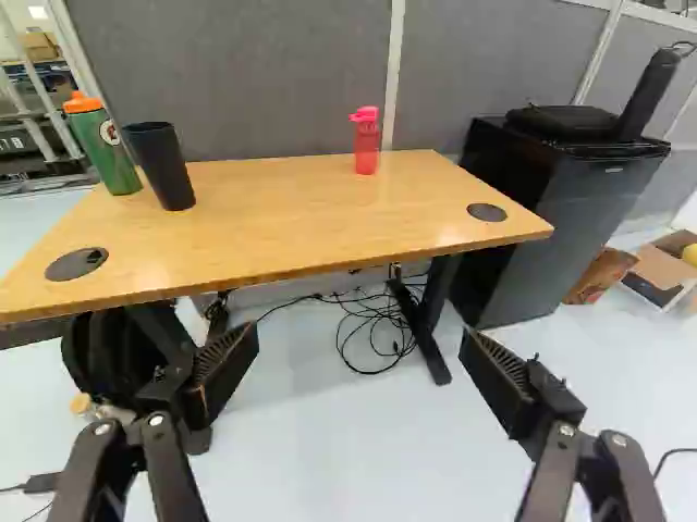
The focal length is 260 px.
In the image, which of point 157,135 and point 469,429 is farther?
point 469,429

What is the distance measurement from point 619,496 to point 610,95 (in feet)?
5.65

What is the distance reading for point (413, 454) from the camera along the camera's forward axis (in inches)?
31.81

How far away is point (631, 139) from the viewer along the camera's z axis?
2.616 feet

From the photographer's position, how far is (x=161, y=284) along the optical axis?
0.43 m

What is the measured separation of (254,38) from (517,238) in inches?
35.00

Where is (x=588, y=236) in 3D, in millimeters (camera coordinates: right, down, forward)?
(882, -136, 975)

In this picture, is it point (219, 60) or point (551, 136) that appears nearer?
point (219, 60)

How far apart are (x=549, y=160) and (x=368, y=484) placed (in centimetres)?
108.6

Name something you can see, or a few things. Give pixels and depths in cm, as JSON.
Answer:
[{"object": "table", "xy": [317, 223], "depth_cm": 59.3}]

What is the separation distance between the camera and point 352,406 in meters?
0.91

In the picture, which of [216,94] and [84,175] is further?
[84,175]

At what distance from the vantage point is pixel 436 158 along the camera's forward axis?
0.98 metres

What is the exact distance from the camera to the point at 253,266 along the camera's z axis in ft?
1.55

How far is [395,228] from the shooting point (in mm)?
582

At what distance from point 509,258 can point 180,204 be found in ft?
3.33

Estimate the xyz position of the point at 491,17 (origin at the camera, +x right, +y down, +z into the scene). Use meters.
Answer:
(0.446, -0.848, 0.838)

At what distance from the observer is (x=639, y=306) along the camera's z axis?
1359 mm
